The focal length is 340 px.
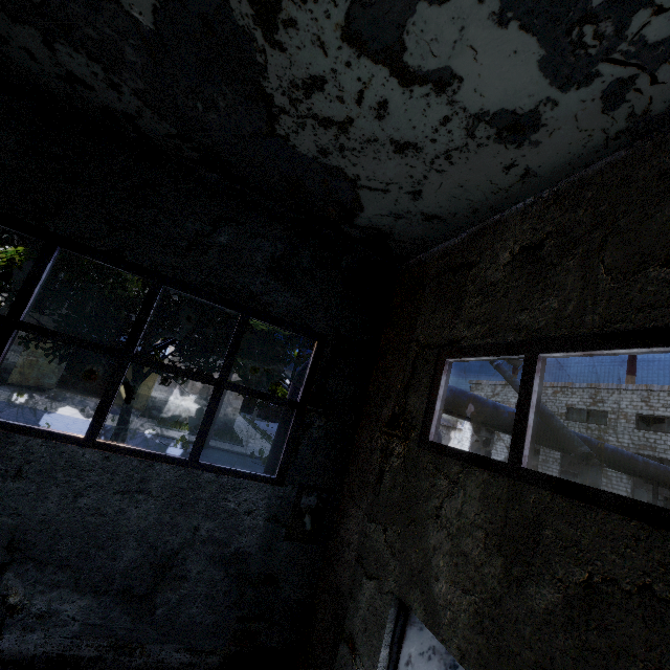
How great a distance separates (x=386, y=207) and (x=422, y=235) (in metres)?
0.79

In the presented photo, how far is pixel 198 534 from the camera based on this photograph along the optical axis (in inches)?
184

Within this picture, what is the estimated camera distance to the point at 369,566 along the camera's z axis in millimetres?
4277

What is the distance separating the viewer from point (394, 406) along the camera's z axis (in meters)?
5.01

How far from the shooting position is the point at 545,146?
3.28 metres

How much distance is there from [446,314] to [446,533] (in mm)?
2636

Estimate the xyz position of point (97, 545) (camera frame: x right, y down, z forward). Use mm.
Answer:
(-2992, 2661, 4227)

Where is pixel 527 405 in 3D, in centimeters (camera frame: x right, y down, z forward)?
(179, 66, 312)

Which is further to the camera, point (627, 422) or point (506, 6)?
point (627, 422)

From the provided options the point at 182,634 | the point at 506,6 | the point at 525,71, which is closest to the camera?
the point at 506,6

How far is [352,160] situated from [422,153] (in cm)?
88

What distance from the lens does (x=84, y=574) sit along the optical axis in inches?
163

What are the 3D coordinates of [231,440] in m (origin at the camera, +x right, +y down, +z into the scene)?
(-7.35, 7.50, 23.88)

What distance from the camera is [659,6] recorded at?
2154 millimetres

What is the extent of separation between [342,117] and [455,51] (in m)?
1.27

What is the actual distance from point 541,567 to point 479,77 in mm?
3972

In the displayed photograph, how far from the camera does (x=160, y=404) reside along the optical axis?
80.7 feet

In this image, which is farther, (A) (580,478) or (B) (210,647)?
(A) (580,478)

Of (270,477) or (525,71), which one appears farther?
(270,477)

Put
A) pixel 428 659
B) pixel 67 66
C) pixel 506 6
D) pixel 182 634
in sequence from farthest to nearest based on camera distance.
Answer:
pixel 182 634
pixel 67 66
pixel 428 659
pixel 506 6

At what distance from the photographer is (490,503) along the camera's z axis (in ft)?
10.1

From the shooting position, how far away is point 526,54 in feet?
8.55

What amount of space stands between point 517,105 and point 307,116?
212 centimetres
